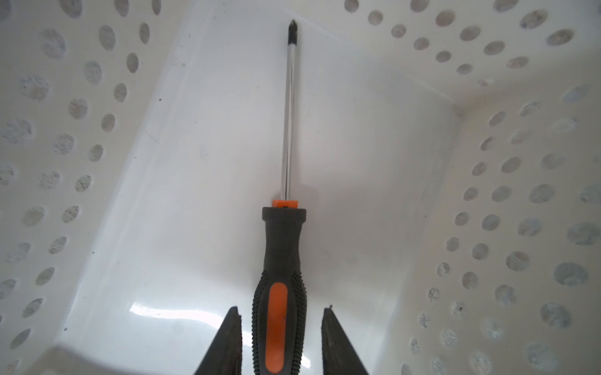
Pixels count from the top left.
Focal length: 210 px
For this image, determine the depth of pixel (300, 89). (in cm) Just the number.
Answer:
13.4
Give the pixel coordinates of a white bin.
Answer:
(81, 107)
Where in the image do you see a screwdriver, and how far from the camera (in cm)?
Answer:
(282, 247), 11.0 cm
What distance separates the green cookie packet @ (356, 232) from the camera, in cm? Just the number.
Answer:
not visible
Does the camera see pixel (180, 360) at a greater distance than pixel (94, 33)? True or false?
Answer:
true
